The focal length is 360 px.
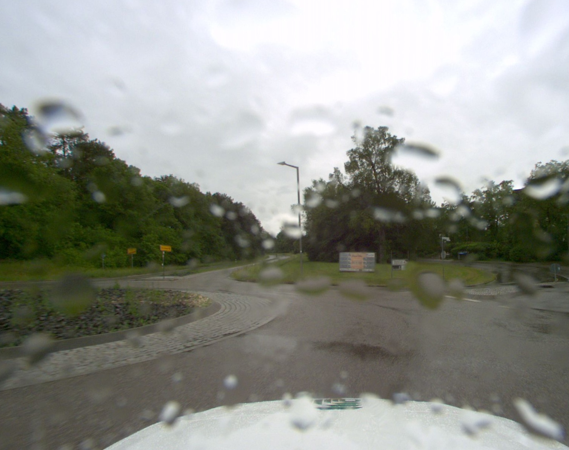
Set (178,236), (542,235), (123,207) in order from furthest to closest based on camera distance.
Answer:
(178,236) → (123,207) → (542,235)

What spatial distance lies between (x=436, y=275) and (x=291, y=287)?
14239 mm

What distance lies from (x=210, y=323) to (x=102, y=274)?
28.9m

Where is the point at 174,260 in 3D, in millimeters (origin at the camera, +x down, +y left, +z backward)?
(6222, 18363, -64724)

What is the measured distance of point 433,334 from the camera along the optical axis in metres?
7.13

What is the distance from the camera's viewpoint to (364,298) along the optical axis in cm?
1454

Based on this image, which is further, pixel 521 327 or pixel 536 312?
pixel 536 312

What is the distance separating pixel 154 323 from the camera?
863cm

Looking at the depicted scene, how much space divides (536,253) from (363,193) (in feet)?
104

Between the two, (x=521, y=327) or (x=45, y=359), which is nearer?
(x=45, y=359)

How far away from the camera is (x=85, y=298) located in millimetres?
12087

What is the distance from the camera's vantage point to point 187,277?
3506 centimetres

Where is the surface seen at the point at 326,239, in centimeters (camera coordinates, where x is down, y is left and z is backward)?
(279, -843, -6989)

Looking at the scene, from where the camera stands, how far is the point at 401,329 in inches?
310

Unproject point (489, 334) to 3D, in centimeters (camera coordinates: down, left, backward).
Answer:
(224, -428, -697)

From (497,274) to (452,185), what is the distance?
46.9 m

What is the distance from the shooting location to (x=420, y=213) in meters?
53.2

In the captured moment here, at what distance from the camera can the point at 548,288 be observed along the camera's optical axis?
1686 centimetres

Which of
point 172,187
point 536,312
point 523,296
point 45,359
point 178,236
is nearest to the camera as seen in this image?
point 45,359

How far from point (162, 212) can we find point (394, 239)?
151 feet

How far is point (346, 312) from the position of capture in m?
10.4

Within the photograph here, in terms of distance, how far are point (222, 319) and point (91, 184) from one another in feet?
166

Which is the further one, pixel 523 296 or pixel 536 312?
pixel 523 296
